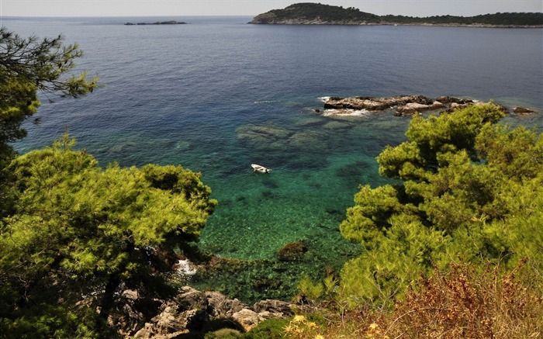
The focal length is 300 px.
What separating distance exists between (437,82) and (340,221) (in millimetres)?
67923

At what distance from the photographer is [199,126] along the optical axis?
5209 cm

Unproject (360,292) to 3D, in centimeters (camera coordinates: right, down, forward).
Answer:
(260, 358, 874)

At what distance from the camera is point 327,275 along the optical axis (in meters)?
22.9

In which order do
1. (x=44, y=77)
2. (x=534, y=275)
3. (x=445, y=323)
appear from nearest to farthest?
(x=445, y=323)
(x=534, y=275)
(x=44, y=77)

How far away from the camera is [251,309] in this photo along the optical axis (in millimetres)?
19859

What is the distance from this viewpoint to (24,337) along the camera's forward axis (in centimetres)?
881

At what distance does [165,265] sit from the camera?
17.4 metres

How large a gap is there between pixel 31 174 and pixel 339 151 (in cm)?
3621

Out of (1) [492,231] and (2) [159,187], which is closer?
(1) [492,231]

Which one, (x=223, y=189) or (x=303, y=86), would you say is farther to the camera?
(x=303, y=86)

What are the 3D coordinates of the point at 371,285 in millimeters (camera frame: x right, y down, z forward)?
(3115, 3612, 9352)

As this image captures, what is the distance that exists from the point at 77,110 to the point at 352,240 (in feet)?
189

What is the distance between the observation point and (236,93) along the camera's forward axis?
70.2 metres

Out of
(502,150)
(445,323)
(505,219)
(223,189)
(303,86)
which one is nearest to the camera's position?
(445,323)

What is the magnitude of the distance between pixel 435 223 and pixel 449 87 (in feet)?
237

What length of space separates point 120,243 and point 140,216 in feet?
5.00

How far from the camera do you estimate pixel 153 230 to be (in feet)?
45.6

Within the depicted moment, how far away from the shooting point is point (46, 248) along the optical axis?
11.3m

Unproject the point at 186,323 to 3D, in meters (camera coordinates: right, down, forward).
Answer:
(-5.20, 9.40, 18.31)

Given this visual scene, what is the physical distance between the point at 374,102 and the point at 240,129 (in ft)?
95.4

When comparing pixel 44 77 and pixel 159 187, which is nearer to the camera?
pixel 44 77

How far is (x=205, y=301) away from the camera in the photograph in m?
19.8
